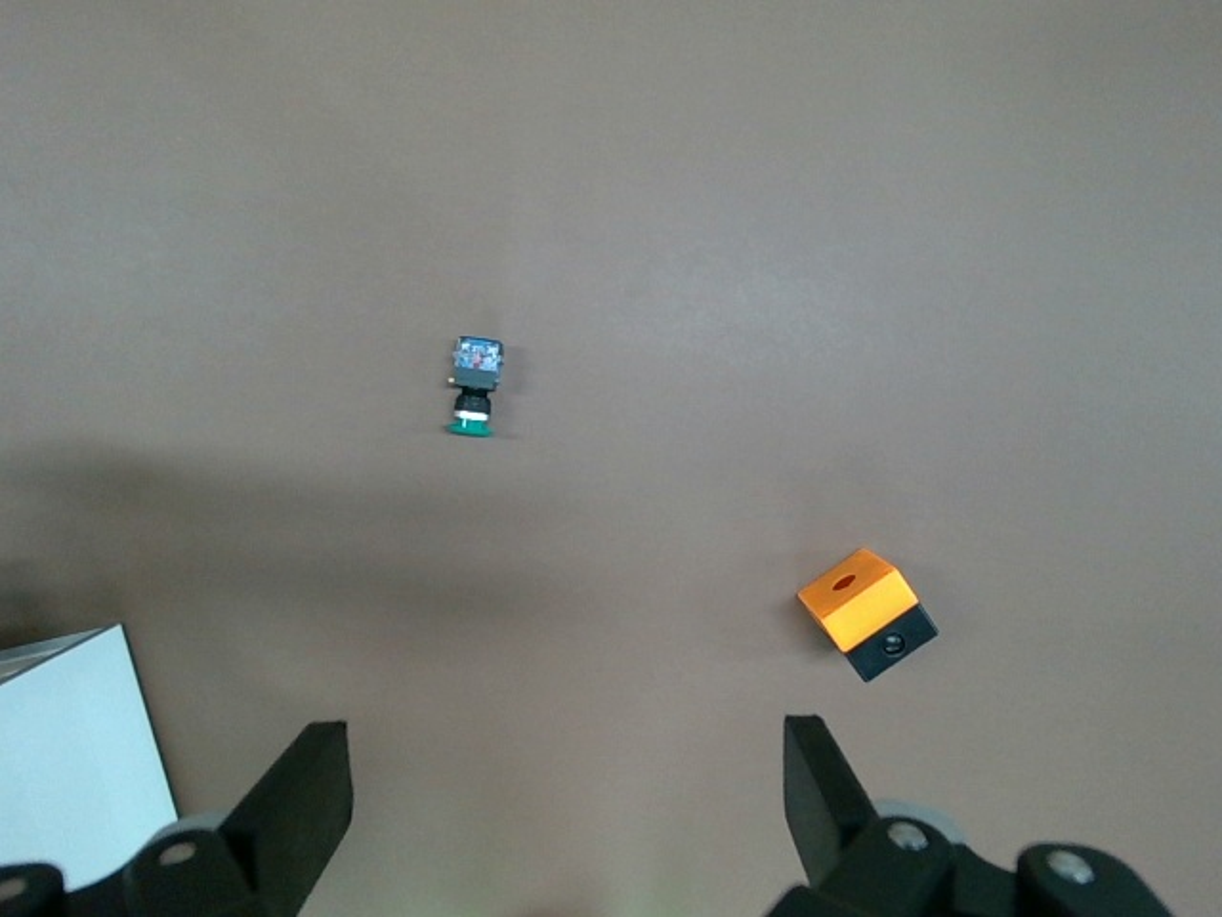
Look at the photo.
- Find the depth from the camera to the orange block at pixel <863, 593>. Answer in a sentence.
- In this image, the depth of the orange block at pixel <863, 593> is roughly 22.5 in.
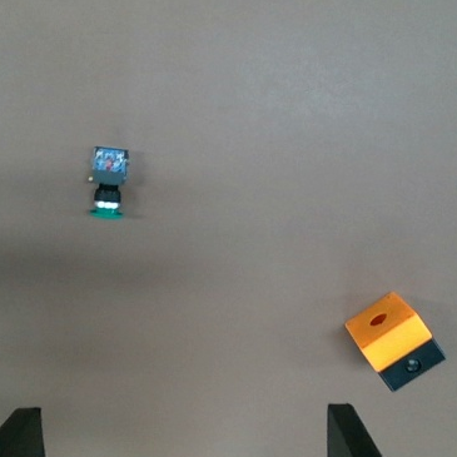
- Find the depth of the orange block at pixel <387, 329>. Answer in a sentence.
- In this image, the depth of the orange block at pixel <387, 329> is roughly 20.7 in.
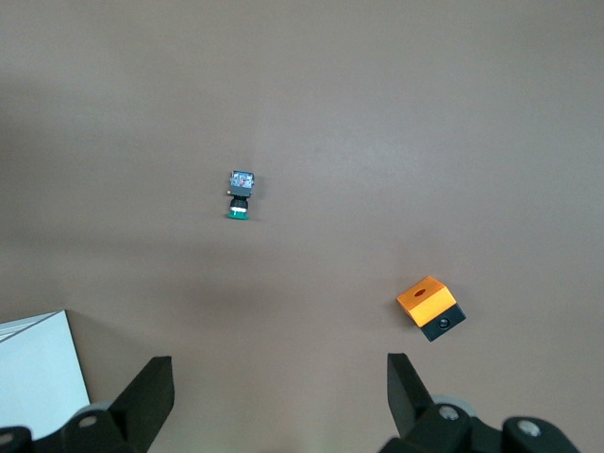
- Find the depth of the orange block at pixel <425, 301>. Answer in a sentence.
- In this image, the depth of the orange block at pixel <425, 301> is roughly 22.8 in.
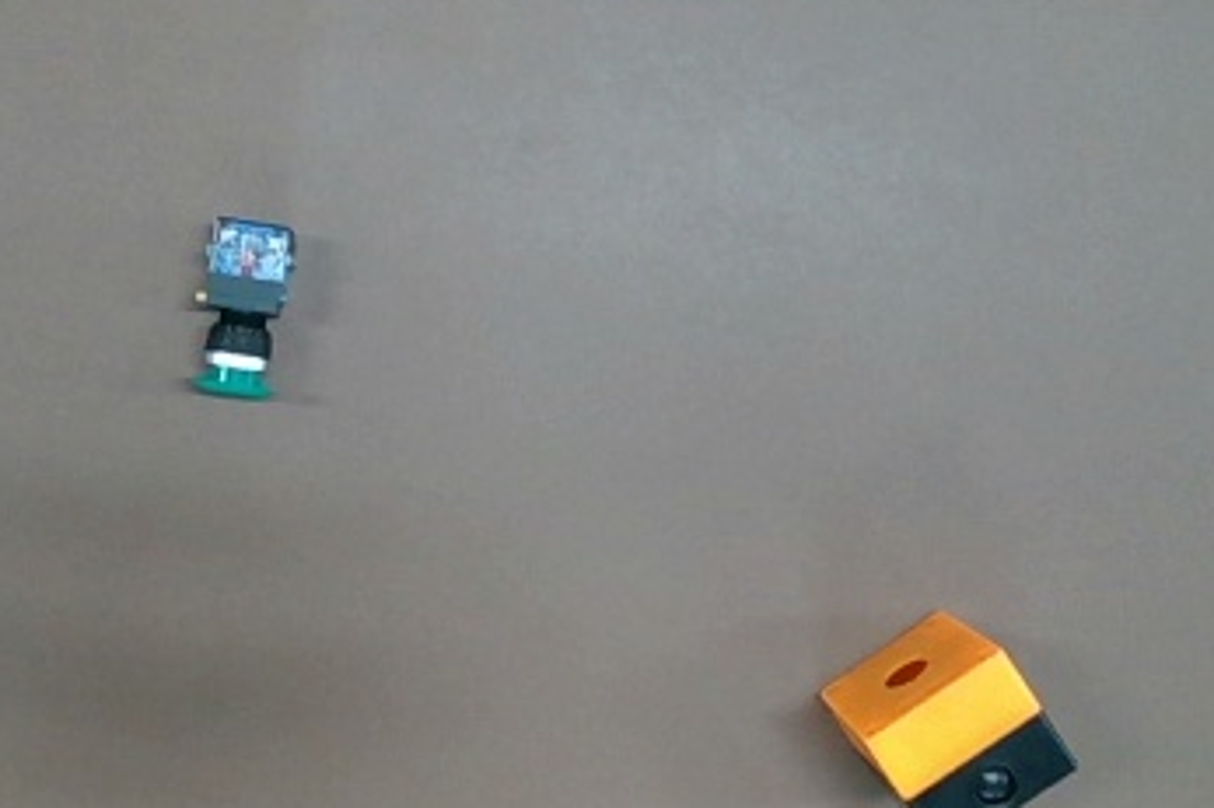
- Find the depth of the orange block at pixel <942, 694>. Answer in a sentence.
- In this image, the depth of the orange block at pixel <942, 694> is roughly 22.8 in.
